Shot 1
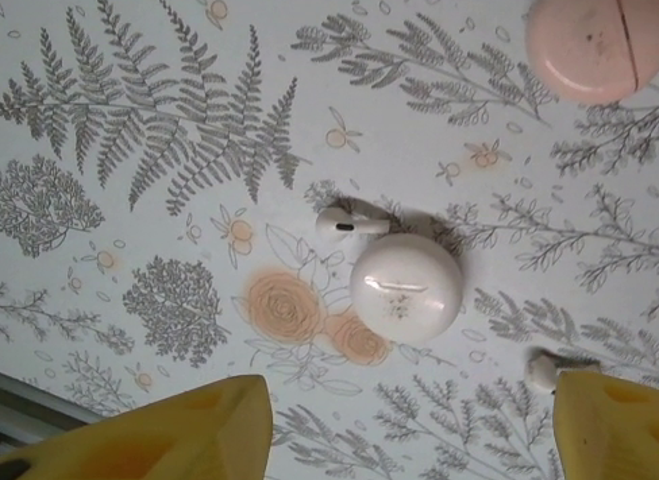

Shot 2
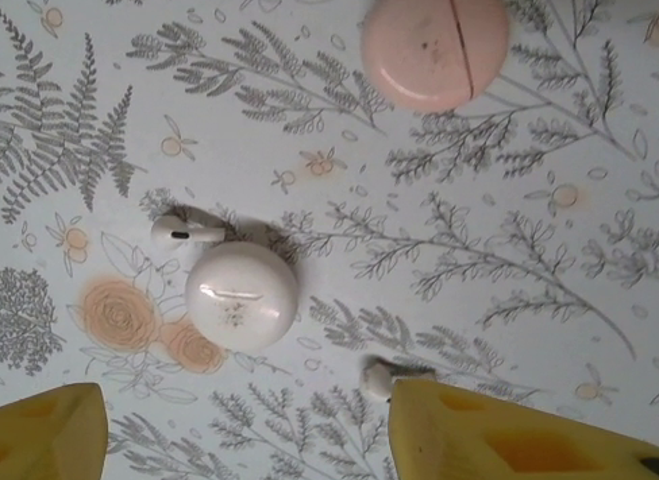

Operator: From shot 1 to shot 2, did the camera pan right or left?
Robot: Right.
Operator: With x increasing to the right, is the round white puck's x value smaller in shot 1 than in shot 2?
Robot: No.
